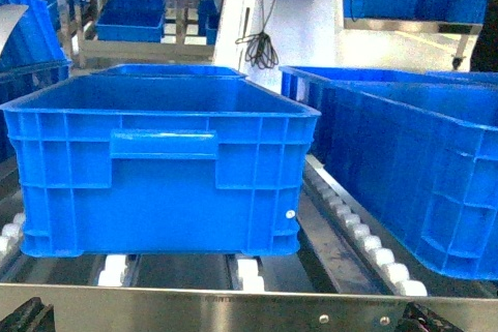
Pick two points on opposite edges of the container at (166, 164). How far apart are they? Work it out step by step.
Physical size ≈ 29.1 cm
Endpoints: (19, 165), (304, 164)
Size in the image = √((304 - 19)² + (165 - 164)²) = 285 px
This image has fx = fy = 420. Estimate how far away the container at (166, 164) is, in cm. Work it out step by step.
Depth = focal length · physical size / size in the image = 420 · 29.1 / 285 = 42.9 cm
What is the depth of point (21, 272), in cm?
47.9
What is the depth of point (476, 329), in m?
0.386
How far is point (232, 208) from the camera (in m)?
0.449
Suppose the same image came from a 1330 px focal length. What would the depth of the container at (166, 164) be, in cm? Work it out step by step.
Depth = focal length · physical size / size in the image = 1330 · 29.1 / 285 = 135.8 cm
